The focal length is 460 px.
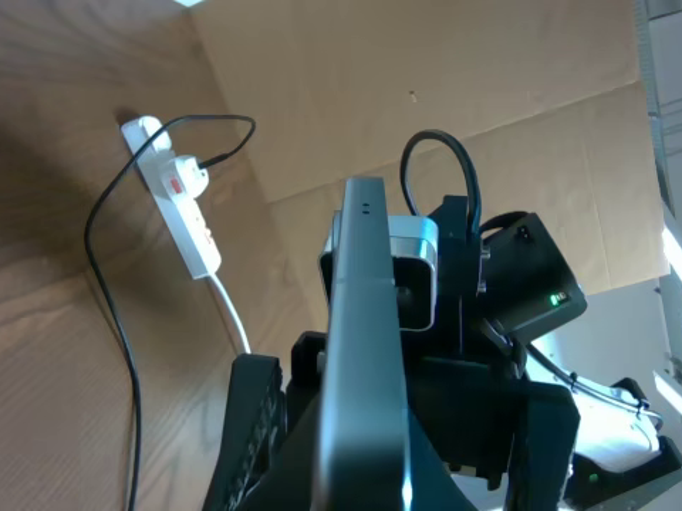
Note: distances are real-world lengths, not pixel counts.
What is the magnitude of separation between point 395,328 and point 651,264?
1109 mm

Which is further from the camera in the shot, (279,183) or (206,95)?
(279,183)

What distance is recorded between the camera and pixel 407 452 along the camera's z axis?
0.062 m

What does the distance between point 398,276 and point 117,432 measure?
13.48 inches

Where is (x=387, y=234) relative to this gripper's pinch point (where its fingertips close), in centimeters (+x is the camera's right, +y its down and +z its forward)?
(0.9, -3.9, 1.4)

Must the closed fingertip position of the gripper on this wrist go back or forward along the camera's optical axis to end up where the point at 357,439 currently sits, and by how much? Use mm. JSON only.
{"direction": "back", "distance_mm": 34}

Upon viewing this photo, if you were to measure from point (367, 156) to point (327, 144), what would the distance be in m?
0.087

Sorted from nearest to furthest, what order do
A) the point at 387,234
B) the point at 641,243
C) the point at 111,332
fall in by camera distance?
1. the point at 387,234
2. the point at 111,332
3. the point at 641,243

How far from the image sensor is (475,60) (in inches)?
34.49

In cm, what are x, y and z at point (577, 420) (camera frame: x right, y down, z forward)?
(8.7, 6.1, 16.5)

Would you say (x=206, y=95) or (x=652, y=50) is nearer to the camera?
(x=206, y=95)

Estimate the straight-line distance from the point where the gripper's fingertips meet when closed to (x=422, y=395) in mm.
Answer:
98

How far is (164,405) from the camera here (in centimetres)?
46.6

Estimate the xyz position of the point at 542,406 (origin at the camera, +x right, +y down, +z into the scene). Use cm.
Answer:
(7.5, 5.7, 17.0)

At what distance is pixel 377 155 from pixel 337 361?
921mm

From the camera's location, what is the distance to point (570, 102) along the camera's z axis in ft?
2.898

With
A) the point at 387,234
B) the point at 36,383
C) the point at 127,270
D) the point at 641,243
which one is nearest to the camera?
the point at 387,234

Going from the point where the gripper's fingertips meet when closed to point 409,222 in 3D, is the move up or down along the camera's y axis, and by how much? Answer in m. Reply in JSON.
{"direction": "up", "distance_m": 0.046}

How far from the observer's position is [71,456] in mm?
344

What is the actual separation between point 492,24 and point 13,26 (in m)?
0.754

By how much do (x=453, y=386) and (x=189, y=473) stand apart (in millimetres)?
391

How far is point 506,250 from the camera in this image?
0.253 metres

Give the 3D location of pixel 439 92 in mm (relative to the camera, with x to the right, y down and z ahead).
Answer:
(195, -321, 904)

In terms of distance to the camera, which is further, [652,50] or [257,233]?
[652,50]

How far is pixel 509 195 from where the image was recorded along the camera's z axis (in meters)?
0.960

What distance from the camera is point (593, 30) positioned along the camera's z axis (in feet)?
2.738

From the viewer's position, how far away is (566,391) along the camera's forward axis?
0.177m
